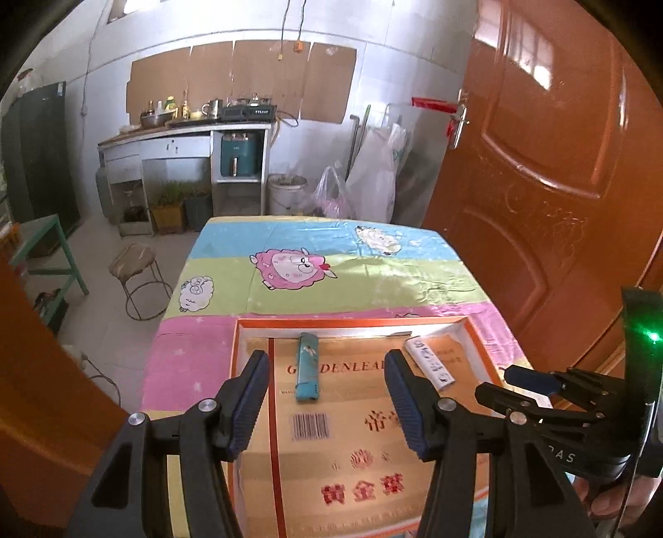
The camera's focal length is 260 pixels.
The depth at the spot at 366,264 is 42 cm.
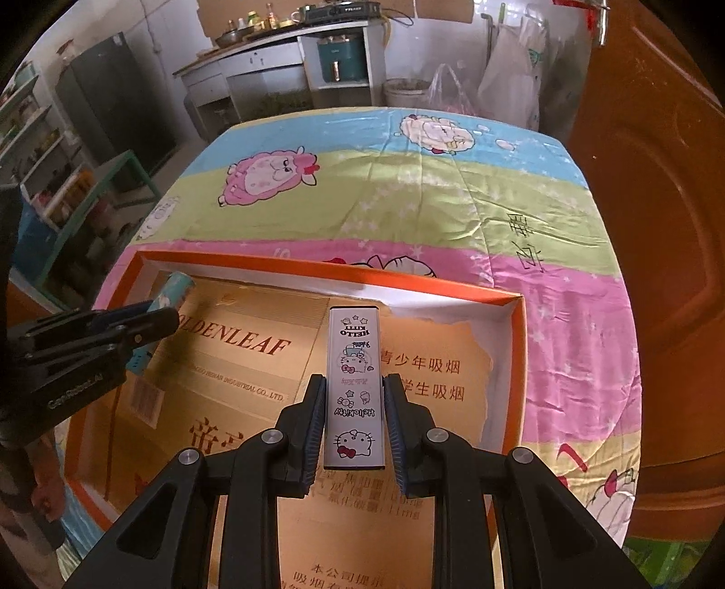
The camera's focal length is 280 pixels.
The depth at the spot at 296,235 is 21 cm.
